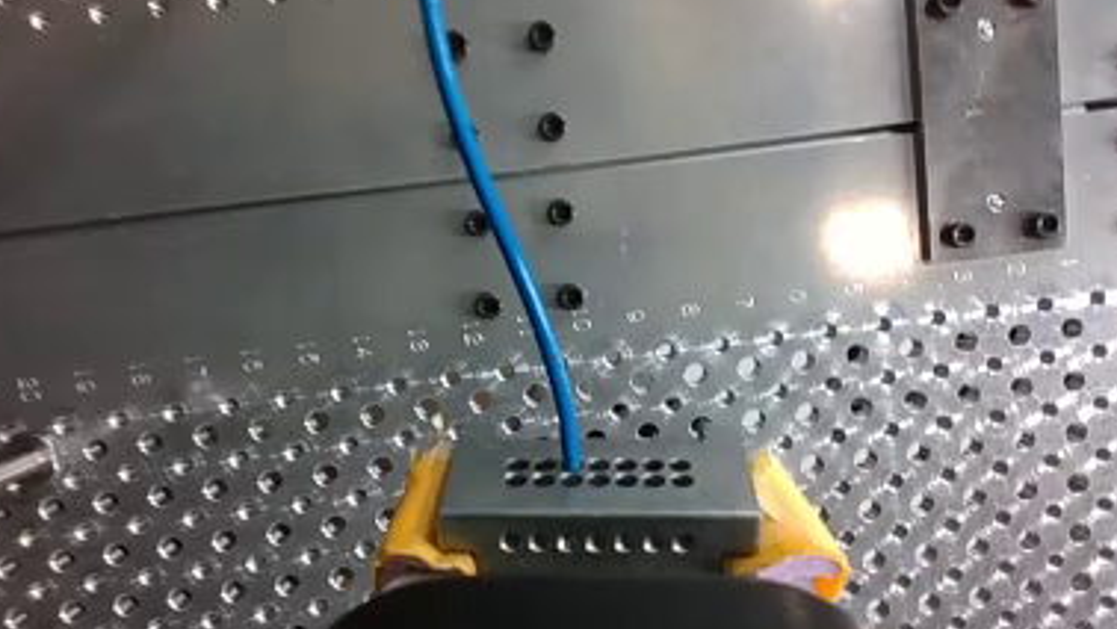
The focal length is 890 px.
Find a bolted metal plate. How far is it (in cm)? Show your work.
Pixel: (985, 116)
Edges: (918, 120), (1059, 112)
Size in pixels = sqrt((1059 - 918)**2 + (120 - 112)**2) = 141 px
Real size ~ 5.0 cm
Depth = focal length * real size / size in pixels = 890 * 5.0 / 141 = 31.6 cm
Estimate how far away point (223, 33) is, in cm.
30.7
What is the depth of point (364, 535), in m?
0.332
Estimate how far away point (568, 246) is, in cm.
32.1
